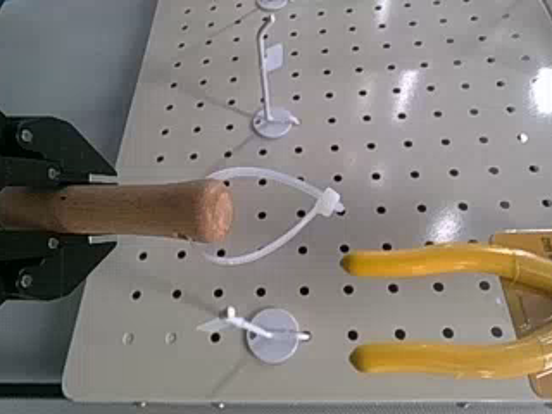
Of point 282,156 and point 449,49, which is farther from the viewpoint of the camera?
point 449,49

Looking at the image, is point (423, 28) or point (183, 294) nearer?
point (183, 294)

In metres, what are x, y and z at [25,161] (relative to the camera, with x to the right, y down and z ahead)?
(-0.068, -0.012, 0.099)

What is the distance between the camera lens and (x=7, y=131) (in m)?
0.099

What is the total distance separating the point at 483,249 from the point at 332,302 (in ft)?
0.350

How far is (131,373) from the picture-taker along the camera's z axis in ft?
0.757

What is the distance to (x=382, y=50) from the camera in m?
0.351

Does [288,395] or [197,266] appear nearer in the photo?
[288,395]

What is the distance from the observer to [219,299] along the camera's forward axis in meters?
0.250

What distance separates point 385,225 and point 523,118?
0.497 feet

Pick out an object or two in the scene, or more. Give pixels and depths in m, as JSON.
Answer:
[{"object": "empty hook", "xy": [268, 332], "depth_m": 0.232}, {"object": "handle", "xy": [118, 209], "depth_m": 0.106}]

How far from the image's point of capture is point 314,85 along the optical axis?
0.337 metres

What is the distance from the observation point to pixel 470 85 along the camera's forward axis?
1.058ft

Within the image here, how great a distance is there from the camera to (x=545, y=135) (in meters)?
0.291

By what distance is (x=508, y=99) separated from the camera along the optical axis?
1.022 ft

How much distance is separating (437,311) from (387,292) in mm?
32

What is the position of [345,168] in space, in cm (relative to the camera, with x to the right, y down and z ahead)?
(5.4, -3.0, 29.2)

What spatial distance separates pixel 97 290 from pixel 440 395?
0.230 metres
